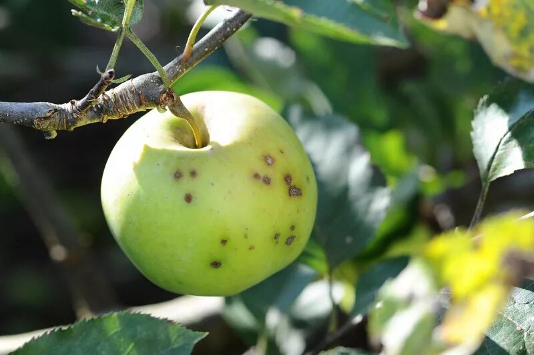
### Let me check the distance from the sunlit leaf at column 116, row 336 to the green apple at column 209, row 196. Answer in a sentence.
The distance separating the sunlit leaf at column 116, row 336 and the green apple at column 209, row 196 is roughly 0.06m.

### What gripper opening do I need for the green apple at column 209, row 196? Answer in a sentence.
A grasp on the green apple at column 209, row 196 requires a jaw opening of about 0.07m.

